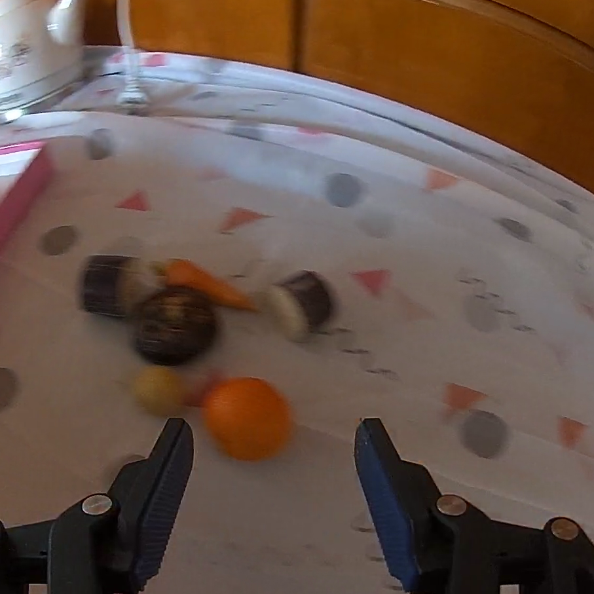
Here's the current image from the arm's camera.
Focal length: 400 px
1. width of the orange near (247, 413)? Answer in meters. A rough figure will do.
About 0.04 m
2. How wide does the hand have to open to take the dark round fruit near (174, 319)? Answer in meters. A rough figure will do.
About 0.04 m
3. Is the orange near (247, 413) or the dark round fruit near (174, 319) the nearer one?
The orange
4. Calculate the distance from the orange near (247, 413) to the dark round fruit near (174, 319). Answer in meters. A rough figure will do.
About 0.07 m
